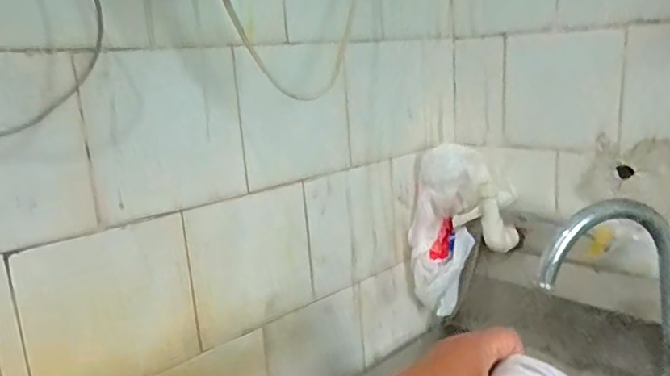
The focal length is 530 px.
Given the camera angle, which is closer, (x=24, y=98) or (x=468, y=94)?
(x=24, y=98)

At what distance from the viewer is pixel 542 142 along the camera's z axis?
2.259ft

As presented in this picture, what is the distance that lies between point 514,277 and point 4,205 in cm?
59.3

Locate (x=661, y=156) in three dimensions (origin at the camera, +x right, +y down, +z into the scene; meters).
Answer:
(0.369, -0.035, 0.599)

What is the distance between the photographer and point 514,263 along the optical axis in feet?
2.347

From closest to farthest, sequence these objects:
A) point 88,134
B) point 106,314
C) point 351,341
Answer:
point 88,134 → point 106,314 → point 351,341

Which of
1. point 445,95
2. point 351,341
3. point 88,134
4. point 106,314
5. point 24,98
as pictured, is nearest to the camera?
point 24,98

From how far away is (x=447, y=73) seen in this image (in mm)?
757

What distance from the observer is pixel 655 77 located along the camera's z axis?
59.4 centimetres

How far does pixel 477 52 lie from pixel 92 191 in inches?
20.99

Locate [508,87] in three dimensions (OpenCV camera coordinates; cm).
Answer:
(23.5, -13.6, 71.6)

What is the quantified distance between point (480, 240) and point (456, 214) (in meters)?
0.052

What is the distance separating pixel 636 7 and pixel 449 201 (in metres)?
0.313

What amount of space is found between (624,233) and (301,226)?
0.370m

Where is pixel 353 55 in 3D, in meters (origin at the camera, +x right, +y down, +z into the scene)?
(0.022, -0.164, 0.653)

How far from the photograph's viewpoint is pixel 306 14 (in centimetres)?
63.3

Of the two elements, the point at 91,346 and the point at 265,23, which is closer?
the point at 91,346

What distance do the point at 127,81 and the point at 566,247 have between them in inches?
15.76

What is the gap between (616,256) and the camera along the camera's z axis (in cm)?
62.0

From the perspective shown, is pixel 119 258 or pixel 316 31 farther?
pixel 316 31

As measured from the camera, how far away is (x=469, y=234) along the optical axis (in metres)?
0.724

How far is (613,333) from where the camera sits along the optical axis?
2.043 feet

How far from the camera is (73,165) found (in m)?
0.426
